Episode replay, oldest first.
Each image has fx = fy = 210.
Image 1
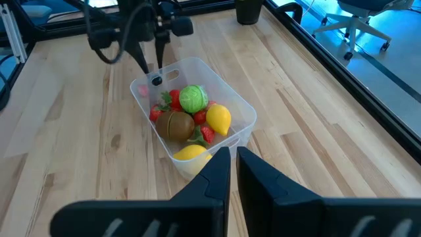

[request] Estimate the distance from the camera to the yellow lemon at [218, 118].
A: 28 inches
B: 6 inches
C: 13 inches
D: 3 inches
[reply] C
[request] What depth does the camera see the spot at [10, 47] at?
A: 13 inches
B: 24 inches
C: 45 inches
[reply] B
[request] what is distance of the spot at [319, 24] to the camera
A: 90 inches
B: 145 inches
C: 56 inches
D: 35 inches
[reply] A
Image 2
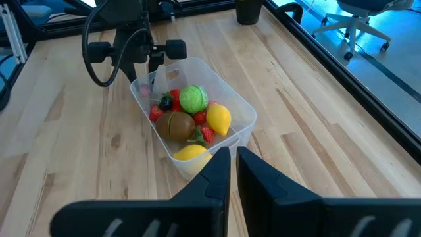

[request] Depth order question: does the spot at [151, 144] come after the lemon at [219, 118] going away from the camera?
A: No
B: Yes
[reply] B
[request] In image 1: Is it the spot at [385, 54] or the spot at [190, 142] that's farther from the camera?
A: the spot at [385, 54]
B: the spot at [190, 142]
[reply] A
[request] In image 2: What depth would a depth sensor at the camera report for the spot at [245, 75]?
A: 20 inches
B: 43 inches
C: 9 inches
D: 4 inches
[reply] A
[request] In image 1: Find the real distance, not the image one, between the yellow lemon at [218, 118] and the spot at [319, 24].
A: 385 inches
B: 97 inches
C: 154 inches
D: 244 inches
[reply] B
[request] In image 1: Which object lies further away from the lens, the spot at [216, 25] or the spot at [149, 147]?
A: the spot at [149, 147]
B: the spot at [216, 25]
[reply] B
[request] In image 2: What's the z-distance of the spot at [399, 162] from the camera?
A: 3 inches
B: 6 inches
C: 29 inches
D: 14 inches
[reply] D
